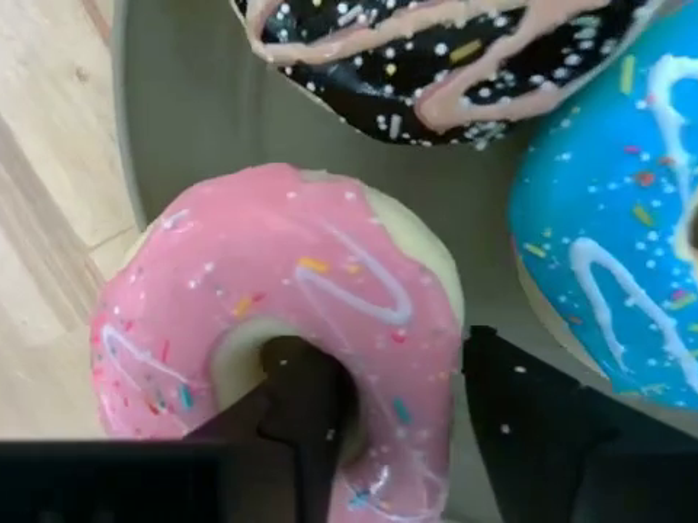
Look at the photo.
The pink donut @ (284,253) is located 45 millimeters from the end effector's fingertips.
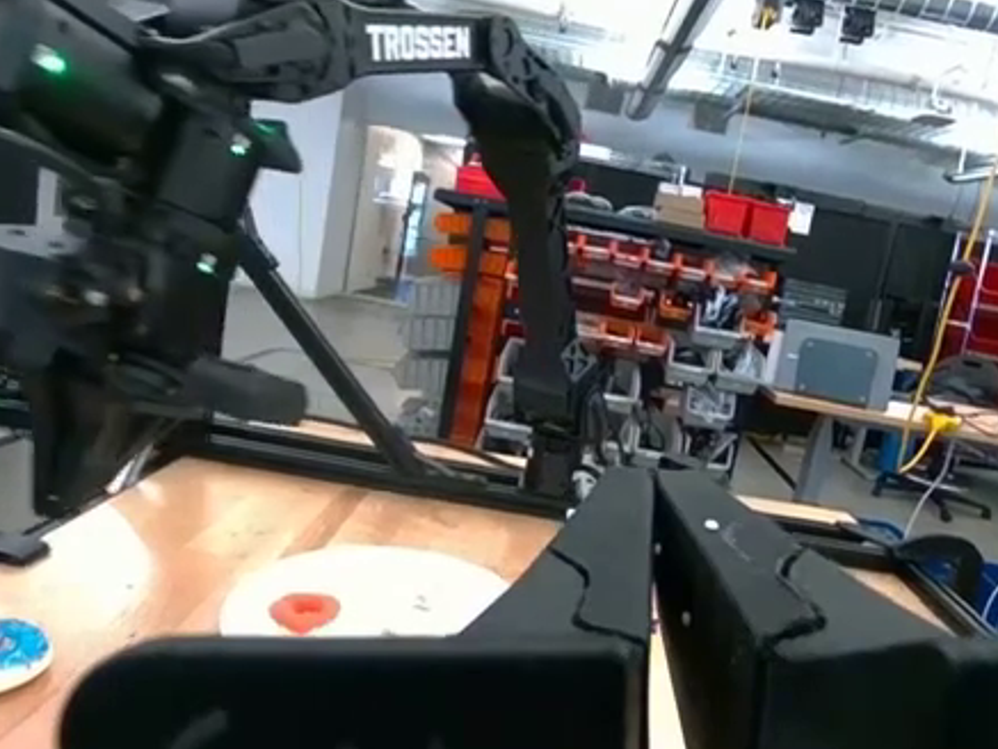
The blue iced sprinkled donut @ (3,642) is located 431 millimeters from the end effector's fingertips.
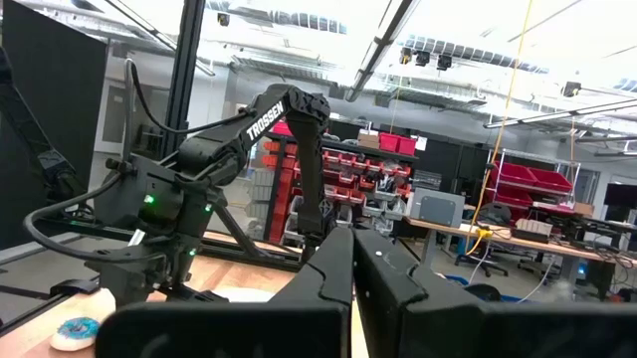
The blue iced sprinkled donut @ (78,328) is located 447 millimeters from the end effector's fingertips.
